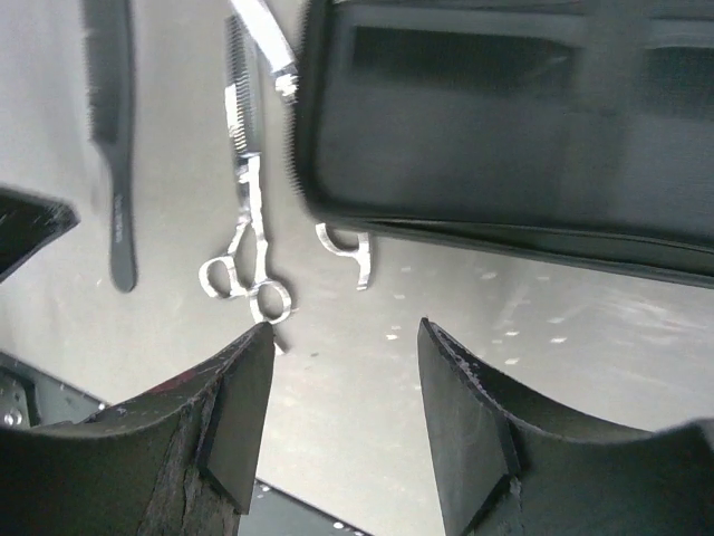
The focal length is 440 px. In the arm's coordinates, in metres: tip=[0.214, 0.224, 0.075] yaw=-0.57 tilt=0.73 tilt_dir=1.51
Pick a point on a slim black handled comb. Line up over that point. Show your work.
Slim black handled comb: at (107, 17)
Spot straight below the gripper: (402, 283)
Gap right in the picture ≈ -0.166 m
Gap up in the picture ≈ 0.129 m
Picture right, in the arm's axes = (cos(yaw), sin(yaw)) = (cos(-0.57), sin(-0.57)) = (0.842, -0.540)
Picture up, in the arm's axes = (-sin(yaw), cos(yaw)) = (0.540, 0.842)
Move = gap right × picture right + gap up × picture up = -0.166 × (0.842, -0.540) + 0.129 × (0.540, 0.842) = (-0.070, 0.198) m
New position = tip + move = (0.214, 0.224) + (-0.070, 0.198) = (0.144, 0.422) m
Length of the move = √((-0.070)² + 0.198²) = 0.210 m
Lined up already (within 0.02 m)? 0.210 ≥ 0.02, so no
